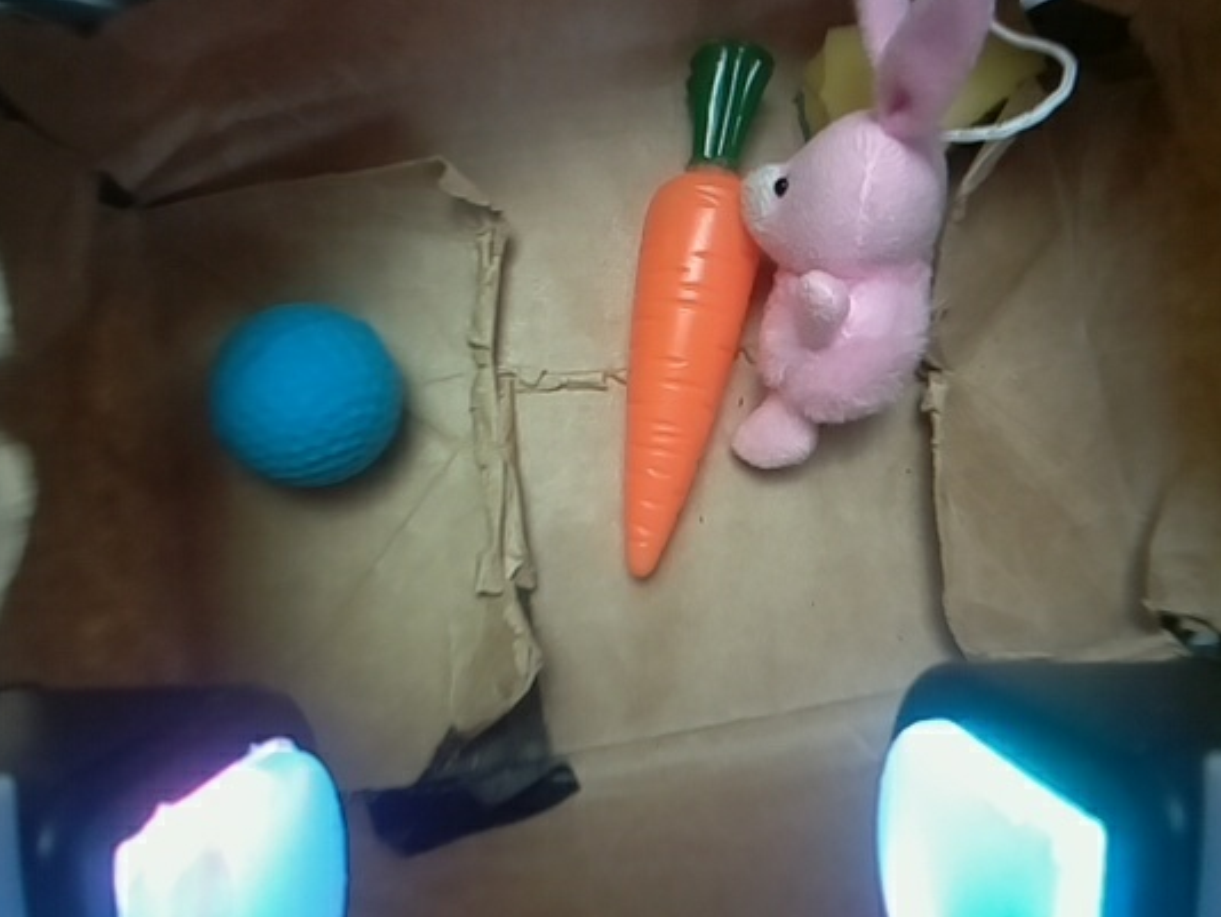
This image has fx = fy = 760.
Question: If the photo were cut along a vertical line running between the blue ball and the toy carrot, which piece would hold the toy carrot, the left or right one?
Answer: right

Question: If I drag the blue ball straight toward the toy carrot, which way does it move in the image, right or left?
Answer: right

